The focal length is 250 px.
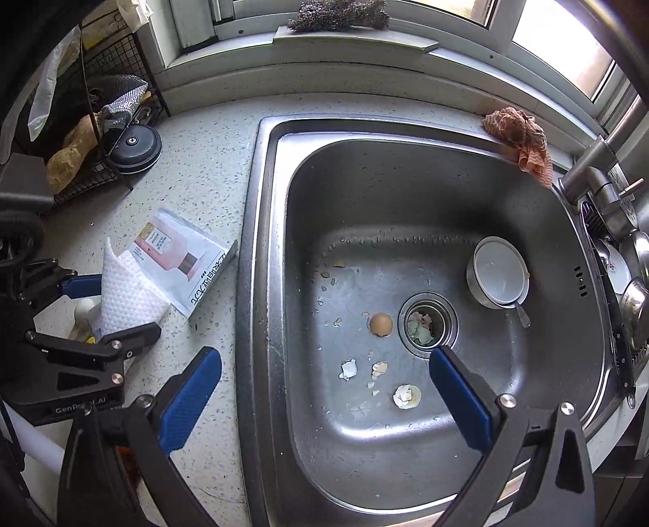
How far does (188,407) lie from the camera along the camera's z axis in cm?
7.6

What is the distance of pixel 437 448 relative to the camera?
0.248 metres

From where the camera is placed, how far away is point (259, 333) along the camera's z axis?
0.510 feet

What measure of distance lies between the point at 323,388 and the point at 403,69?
43.8cm

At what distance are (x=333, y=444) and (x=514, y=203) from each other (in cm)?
42.8

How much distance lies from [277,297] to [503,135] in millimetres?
352

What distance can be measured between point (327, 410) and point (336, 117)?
35.8 centimetres

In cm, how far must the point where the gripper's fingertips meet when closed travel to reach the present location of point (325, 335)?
21.9

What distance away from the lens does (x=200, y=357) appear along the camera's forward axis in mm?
97

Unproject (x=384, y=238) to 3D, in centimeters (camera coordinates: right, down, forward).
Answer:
(9.4, -6.2, 39.1)

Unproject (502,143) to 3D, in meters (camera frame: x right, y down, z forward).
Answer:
(0.240, -0.181, 0.240)

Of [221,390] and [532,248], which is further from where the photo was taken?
[532,248]

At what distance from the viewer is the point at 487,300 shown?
0.314 metres

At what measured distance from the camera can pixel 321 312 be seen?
1.162ft

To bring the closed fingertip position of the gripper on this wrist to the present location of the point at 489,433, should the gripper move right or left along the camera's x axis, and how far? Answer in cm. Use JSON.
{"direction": "right", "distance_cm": 5.1}

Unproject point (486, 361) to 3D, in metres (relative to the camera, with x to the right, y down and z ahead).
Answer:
(0.264, 0.140, 0.333)

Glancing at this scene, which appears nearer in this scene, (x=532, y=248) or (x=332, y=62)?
(x=332, y=62)

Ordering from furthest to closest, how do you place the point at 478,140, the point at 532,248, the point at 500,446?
the point at 532,248 → the point at 478,140 → the point at 500,446

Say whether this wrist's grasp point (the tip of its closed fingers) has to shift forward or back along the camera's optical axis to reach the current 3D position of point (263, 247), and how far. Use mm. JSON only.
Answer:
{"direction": "forward", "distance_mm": 49}

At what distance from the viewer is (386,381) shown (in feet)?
1.059

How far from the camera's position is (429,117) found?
24.8 centimetres

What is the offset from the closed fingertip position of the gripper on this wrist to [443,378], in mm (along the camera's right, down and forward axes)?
(50, 8, -36)

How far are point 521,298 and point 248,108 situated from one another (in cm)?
47.2

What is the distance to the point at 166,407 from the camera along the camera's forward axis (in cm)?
6.4

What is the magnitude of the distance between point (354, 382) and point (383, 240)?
0.222 metres

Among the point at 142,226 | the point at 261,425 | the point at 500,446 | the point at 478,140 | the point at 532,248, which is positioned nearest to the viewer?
the point at 500,446

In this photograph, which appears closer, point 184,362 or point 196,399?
point 196,399
